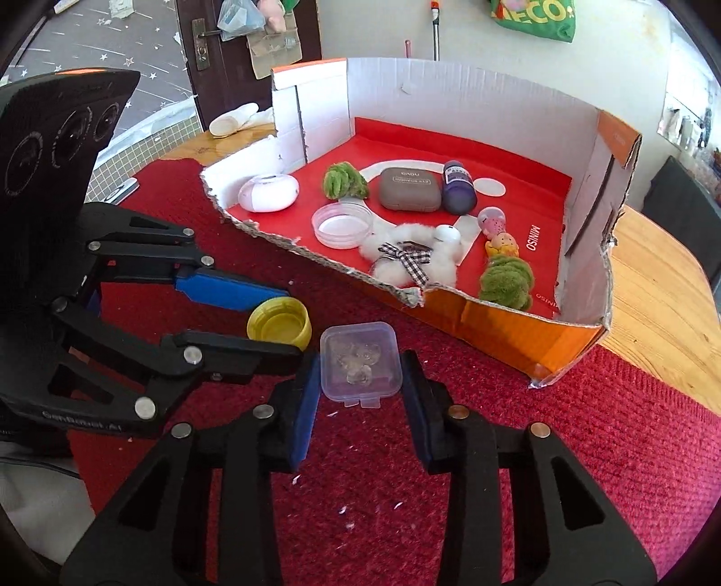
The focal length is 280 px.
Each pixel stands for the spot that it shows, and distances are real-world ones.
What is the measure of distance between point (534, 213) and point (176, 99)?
1.22 m

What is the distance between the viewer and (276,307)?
126 mm

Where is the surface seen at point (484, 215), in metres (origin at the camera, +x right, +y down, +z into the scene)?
(0.085, -0.049, 0.170)

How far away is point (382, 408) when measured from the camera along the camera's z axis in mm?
115

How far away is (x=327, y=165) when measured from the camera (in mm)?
264

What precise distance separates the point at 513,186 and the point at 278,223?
0.698 ft

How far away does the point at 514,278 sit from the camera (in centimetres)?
11.3

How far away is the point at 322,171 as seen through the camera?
255 mm

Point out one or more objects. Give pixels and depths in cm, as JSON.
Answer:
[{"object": "case", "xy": [361, 368], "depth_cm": 10.2}]

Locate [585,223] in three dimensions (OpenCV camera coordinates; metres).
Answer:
(0.161, -0.045, 0.144)

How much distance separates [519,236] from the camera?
178mm

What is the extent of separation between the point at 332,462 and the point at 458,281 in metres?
0.12

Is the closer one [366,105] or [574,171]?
[574,171]

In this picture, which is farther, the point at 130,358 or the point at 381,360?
the point at 381,360

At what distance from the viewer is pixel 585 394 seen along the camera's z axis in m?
0.10

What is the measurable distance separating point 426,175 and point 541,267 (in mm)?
114

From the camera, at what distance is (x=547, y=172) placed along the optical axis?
0.20 metres

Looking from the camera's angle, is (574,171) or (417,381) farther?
(574,171)
